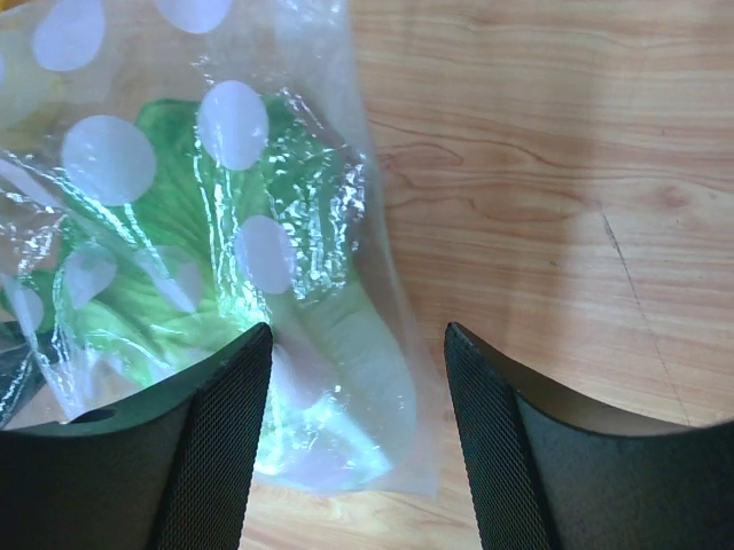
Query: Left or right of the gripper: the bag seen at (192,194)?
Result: Left
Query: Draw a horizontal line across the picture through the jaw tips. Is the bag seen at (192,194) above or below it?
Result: Above
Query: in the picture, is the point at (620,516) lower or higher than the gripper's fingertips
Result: Lower
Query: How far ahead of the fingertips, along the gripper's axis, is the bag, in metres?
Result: ~0.048 meters
